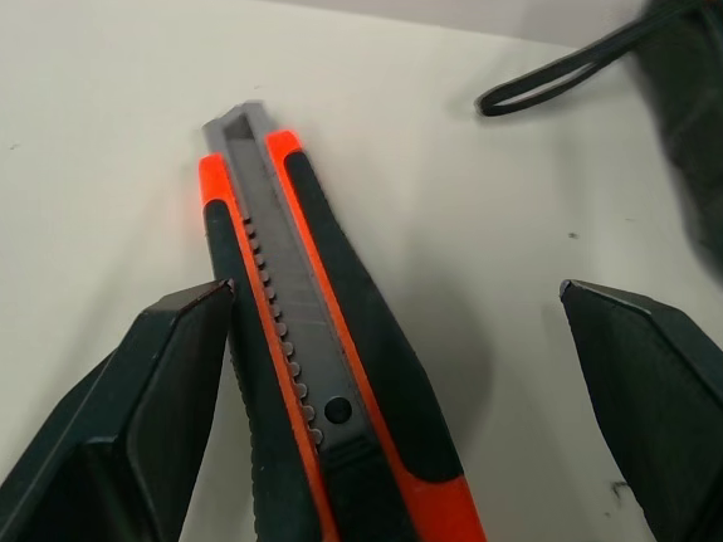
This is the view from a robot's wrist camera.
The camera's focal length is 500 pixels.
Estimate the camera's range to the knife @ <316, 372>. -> 9.1 centimetres
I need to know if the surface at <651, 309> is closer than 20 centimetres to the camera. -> yes
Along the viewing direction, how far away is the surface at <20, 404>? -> 9.9 centimetres
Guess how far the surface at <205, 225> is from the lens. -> 11.7 centimetres
